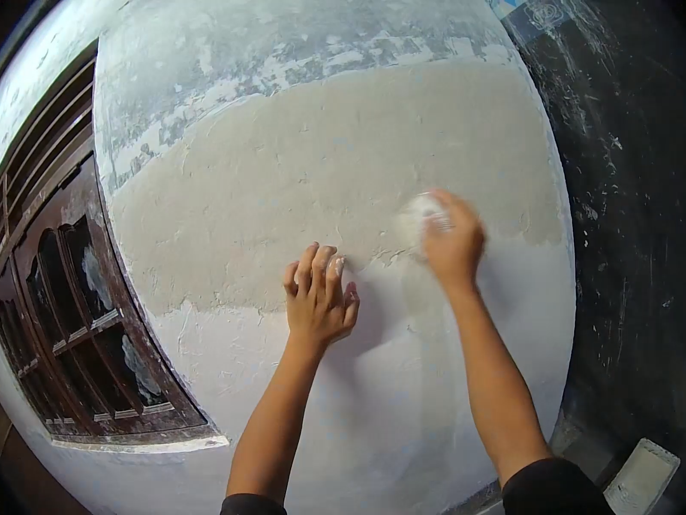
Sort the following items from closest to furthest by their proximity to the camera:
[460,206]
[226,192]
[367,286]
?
1. [460,206]
2. [226,192]
3. [367,286]

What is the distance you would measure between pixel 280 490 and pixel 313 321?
230 millimetres

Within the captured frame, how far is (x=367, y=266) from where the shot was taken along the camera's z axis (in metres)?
0.391

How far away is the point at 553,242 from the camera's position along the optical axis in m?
0.438

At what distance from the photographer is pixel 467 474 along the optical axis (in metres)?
0.497

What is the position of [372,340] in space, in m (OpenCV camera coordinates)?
(0.047, 0.135, 0.414)

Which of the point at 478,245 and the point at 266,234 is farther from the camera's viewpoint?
the point at 266,234

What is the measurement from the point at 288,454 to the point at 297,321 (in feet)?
0.588

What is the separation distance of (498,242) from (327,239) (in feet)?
0.998

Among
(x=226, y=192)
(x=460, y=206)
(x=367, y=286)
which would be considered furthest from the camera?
(x=367, y=286)

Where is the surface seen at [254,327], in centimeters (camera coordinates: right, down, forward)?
(-13.6, 10.6, 37.6)

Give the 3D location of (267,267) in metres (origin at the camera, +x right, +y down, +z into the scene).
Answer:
(-0.109, 0.014, 0.370)

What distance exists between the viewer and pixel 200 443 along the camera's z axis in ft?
1.348

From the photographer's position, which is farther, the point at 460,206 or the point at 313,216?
the point at 313,216

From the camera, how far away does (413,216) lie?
0.388m

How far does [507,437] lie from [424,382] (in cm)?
23.6

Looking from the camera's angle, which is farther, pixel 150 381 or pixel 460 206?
pixel 150 381

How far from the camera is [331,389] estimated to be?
423 millimetres

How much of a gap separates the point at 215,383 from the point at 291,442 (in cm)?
20.1

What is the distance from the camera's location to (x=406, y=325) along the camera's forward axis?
1.359 feet

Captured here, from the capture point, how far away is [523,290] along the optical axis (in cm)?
44.4

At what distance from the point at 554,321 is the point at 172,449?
0.976m

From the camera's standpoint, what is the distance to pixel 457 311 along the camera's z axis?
294mm
